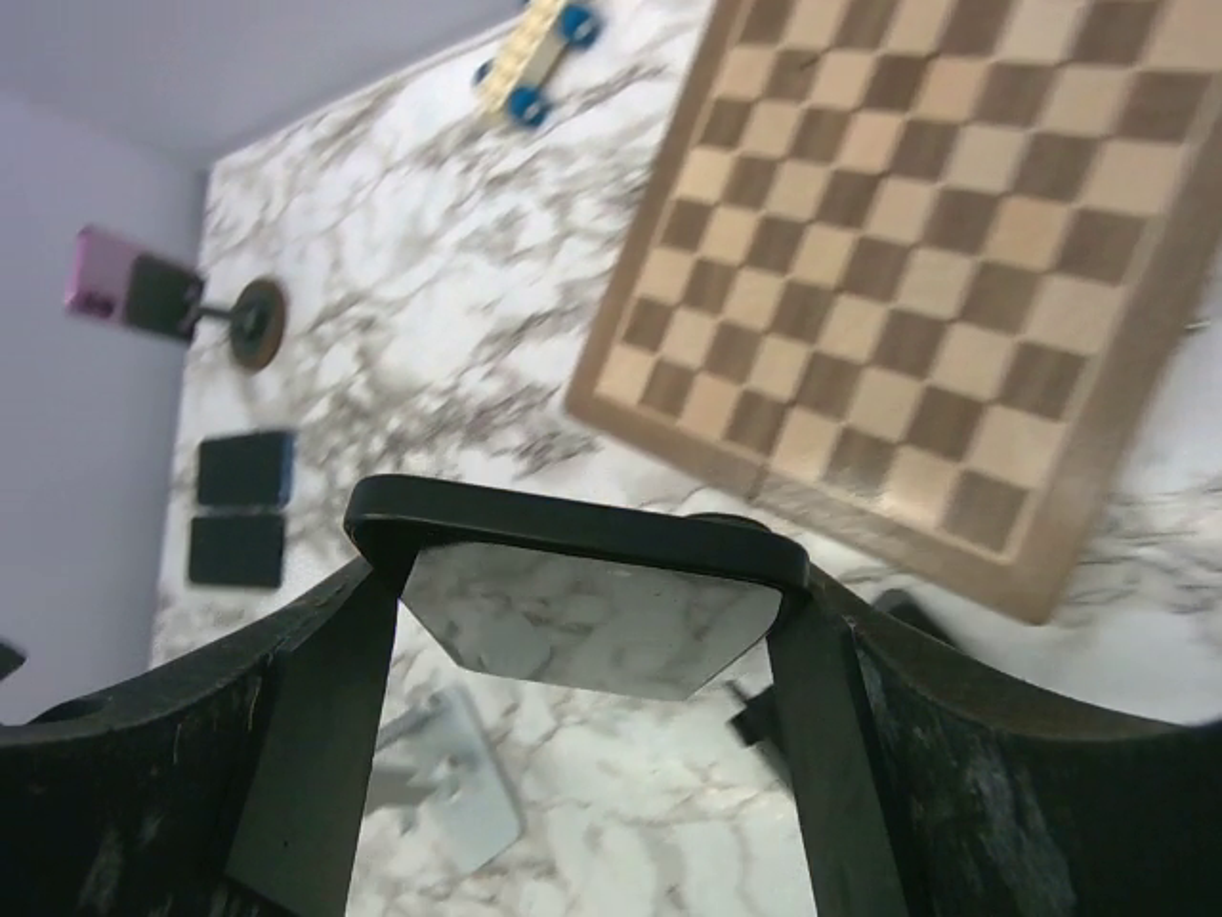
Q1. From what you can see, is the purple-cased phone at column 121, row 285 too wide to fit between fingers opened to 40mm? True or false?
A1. true

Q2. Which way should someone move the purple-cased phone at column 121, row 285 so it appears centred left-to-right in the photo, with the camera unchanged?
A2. right

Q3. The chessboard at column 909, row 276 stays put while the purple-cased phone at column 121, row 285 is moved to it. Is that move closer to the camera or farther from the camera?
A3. closer

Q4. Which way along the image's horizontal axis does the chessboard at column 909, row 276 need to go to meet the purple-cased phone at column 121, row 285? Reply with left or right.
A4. left

